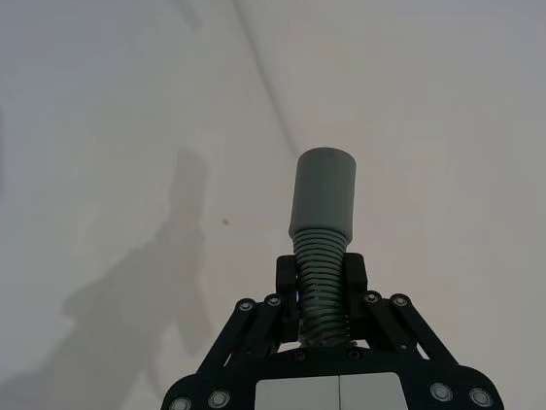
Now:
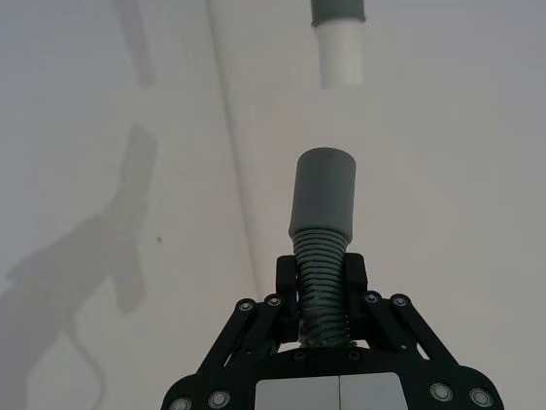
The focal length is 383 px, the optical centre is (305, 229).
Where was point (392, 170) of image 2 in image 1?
[447, 92]
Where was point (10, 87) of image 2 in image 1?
[33, 150]
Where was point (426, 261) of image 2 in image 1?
[515, 180]
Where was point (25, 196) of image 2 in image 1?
[83, 250]
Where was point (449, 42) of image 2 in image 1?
out of view
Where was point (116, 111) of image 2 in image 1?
[139, 135]
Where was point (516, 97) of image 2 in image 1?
out of view
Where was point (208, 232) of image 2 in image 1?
[270, 224]
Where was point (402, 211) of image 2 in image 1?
[471, 133]
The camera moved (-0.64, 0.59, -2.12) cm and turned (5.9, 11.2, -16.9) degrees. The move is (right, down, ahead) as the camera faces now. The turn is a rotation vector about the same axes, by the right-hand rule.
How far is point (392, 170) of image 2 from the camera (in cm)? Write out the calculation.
Match in image 1: (447, 92)
Lens distortion: small
Without the rotation = (447, 92) rotated by (-5.9, -11.2, 16.9) degrees = (390, 173)
Parallax in y = 173 - 170 = 3 px, too small to triangulate
Depth ≈ 41.2 cm
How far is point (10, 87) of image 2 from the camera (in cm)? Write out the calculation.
Match in image 1: (33, 150)
Lens distortion: small
Without the rotation = (33, 150) rotated by (-5.9, -11.2, 16.9) degrees = (-51, 82)
Parallax in x = -51 - 10 = -61 px
Pixels from centre = -51 - 305 = -356 px
Depth = (focal length × move right - pixels from centre × move ahead) / parallax = (383 × (-0.64) - (-356) × (-2.12)) / (-61) = (-245.12 - 754.72) / (-61) = -999.84 / (-61) = 16.4 cm
